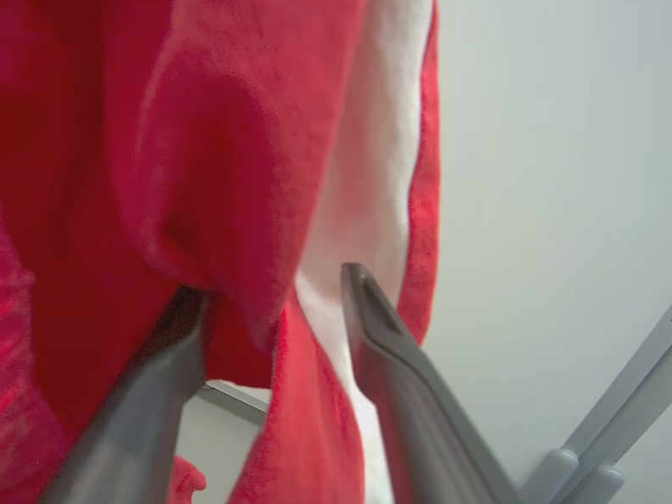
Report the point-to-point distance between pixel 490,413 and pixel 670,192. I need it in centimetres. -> 36.4
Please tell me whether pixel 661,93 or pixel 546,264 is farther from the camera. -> pixel 546,264
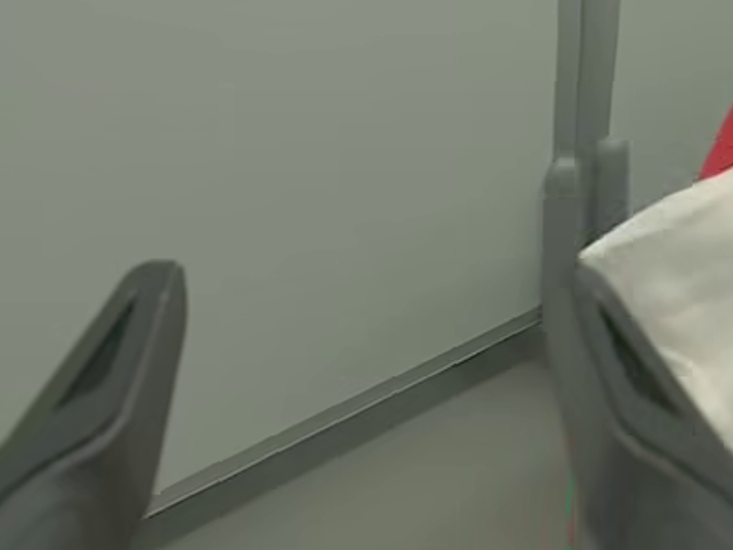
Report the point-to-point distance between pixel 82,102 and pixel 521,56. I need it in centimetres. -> 37.7
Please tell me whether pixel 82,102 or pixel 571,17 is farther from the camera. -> pixel 571,17
